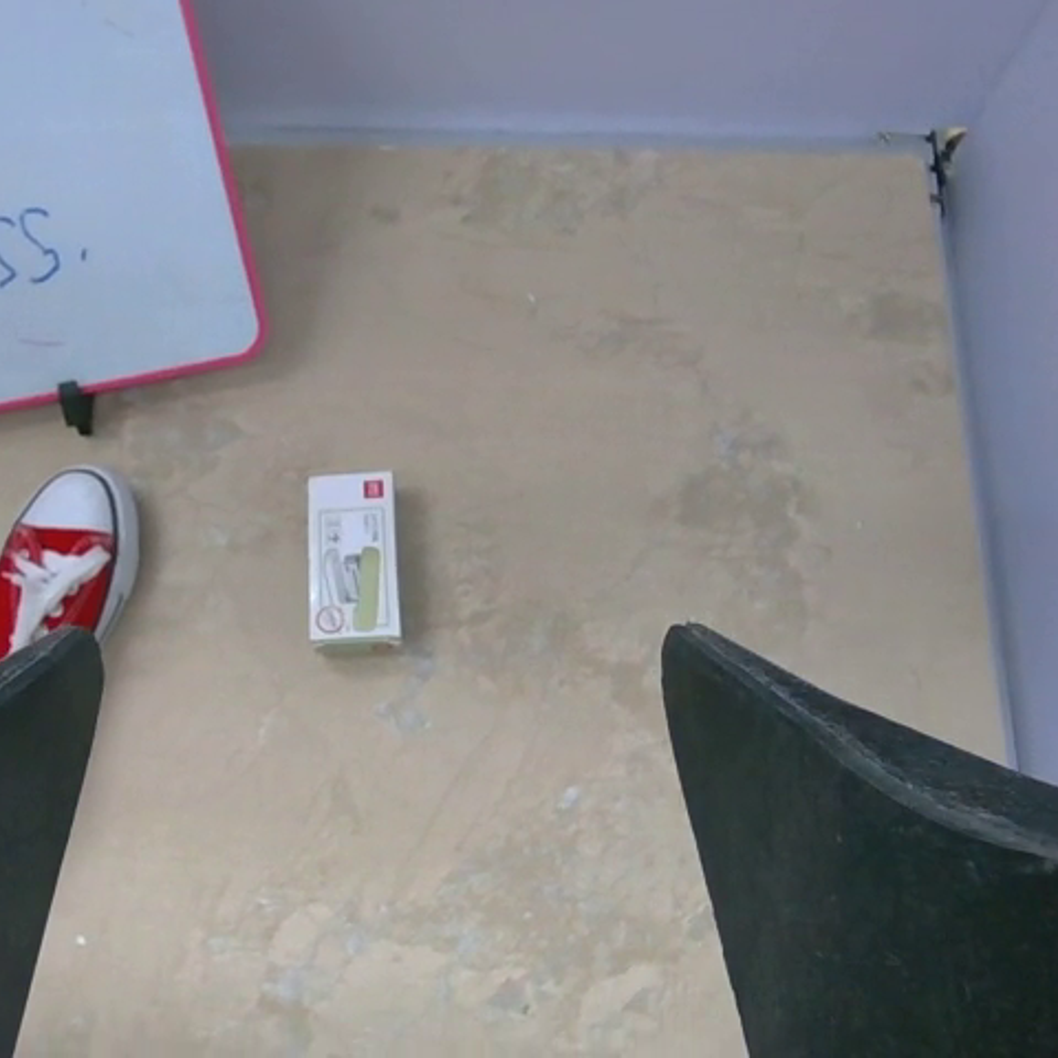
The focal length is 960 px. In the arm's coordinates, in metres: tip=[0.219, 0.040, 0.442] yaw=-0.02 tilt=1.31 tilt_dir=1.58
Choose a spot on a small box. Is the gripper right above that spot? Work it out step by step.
Small box: pixel (353, 622)
Where the gripper would land: (462, 874)
Offset right in the picture ≈ -0.060 m
Offset up in the picture ≈ 0.142 m
Picture right, in the arm's axes = (cos(yaw), sin(yaw)) = (cos(-0.02), sin(-0.02)) = (1.000, -0.020)
Picture up, in the arm's axes = (-sin(yaw), cos(yaw)) = (0.020, 1.000)
Move = offset right × picture right + offset up × picture up = -0.060 × (1.000, -0.020) + 0.142 × (0.020, 1.000) = (-0.057, 0.143) m
Goal = tip + move = (0.219, 0.040) + (-0.057, 0.143) = (0.162, 0.183) m
Distance to move = √((-0.057)² + 0.143²) = 0.154 m
Lined up (within 0.02 m)? 0.154 ≥ 0.02, so no
